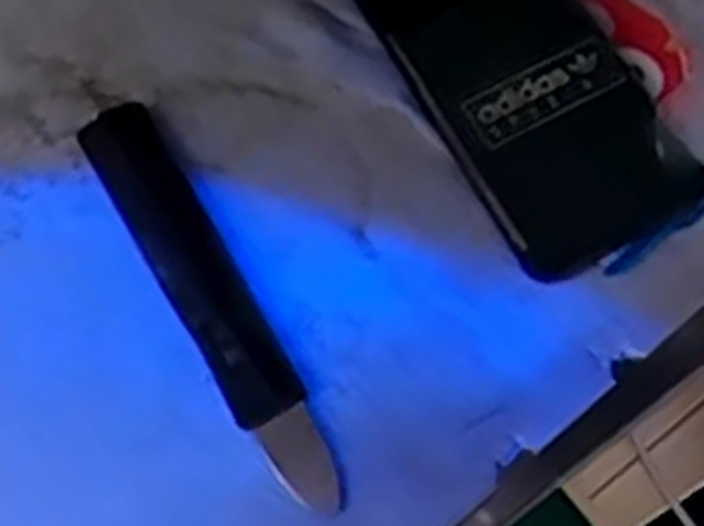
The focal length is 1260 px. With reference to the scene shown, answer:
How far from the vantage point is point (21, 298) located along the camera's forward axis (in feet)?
1.508

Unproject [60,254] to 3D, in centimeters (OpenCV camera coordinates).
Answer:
(-10.8, -0.3, 46.6)

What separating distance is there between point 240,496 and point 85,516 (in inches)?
2.09

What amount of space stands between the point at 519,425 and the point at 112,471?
0.145m

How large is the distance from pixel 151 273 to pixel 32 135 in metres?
0.076

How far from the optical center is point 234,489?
0.438 meters

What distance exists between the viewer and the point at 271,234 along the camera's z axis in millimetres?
478

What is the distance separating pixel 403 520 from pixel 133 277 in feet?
0.425

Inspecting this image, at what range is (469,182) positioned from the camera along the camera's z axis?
480 millimetres

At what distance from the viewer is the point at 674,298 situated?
482mm

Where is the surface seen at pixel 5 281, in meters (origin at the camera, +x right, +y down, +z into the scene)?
(-0.127, 0.007, 0.461)

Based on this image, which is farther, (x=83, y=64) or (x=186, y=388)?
(x=83, y=64)

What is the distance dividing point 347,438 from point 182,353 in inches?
2.59

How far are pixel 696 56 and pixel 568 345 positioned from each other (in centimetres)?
12.3

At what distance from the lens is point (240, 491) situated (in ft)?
1.435

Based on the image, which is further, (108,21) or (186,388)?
(108,21)

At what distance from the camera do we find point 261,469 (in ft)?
1.440

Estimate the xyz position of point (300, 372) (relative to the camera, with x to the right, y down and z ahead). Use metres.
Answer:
(-0.019, 0.039, 0.458)

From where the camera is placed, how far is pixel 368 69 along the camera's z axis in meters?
0.499

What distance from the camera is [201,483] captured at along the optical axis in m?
0.439
